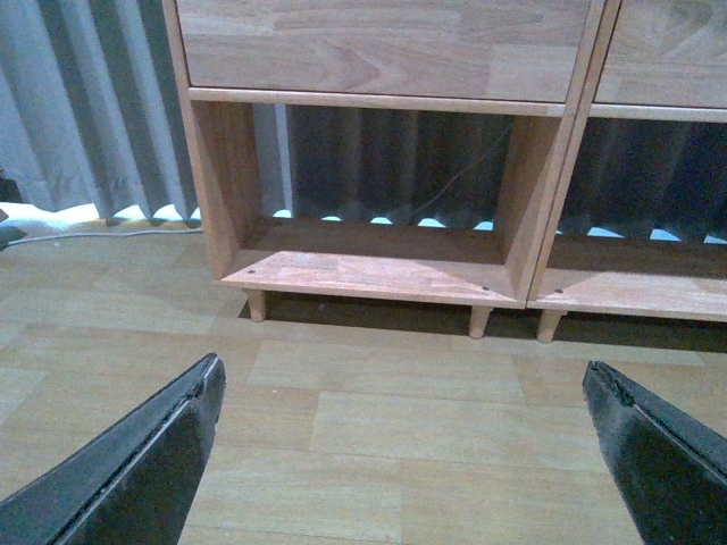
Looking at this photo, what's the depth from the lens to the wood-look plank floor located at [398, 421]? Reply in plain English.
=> It's about 755 millimeters away.
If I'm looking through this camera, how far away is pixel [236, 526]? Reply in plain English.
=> It's roughly 602 millimeters from the lens.
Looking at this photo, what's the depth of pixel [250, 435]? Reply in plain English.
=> About 722 millimeters.
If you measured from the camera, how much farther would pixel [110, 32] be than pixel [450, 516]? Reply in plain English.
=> About 317 millimeters further away.
